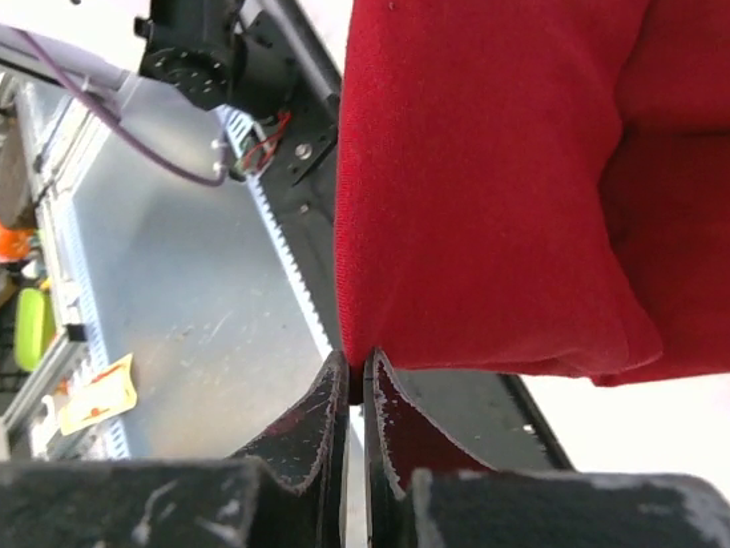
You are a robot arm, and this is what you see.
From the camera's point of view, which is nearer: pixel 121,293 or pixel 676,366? pixel 676,366
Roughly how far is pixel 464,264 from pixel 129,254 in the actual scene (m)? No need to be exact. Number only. 0.63
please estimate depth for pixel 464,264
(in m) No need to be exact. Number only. 0.16
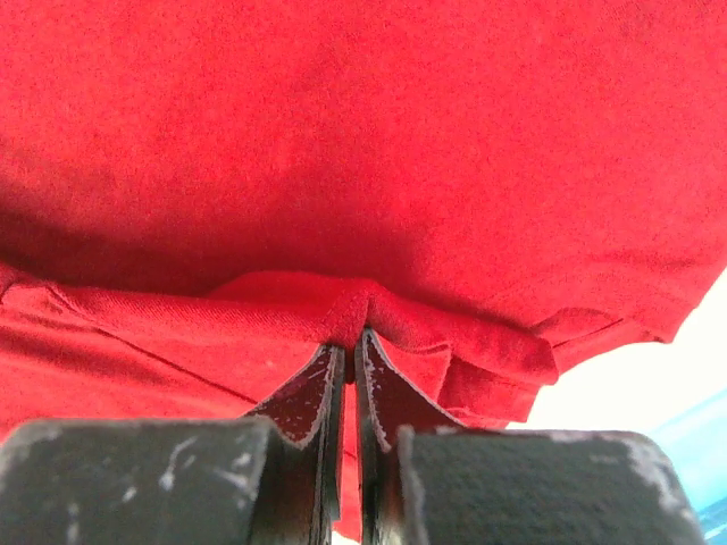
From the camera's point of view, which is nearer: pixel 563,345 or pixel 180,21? pixel 180,21
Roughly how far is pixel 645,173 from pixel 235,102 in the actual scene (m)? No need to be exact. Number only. 0.16
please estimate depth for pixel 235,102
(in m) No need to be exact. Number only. 0.14
